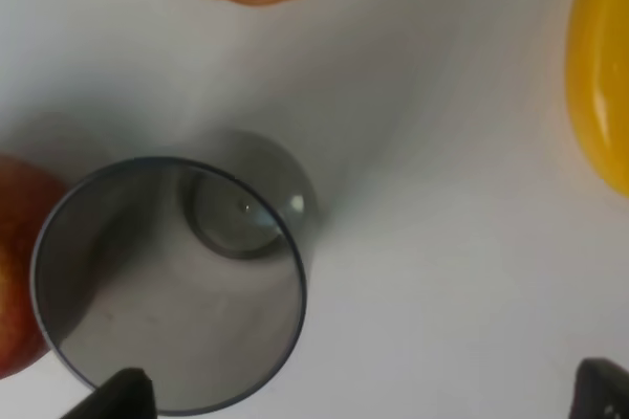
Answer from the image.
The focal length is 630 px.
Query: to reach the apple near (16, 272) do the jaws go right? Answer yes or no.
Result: no
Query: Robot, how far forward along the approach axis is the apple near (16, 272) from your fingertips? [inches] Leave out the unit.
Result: 2.7
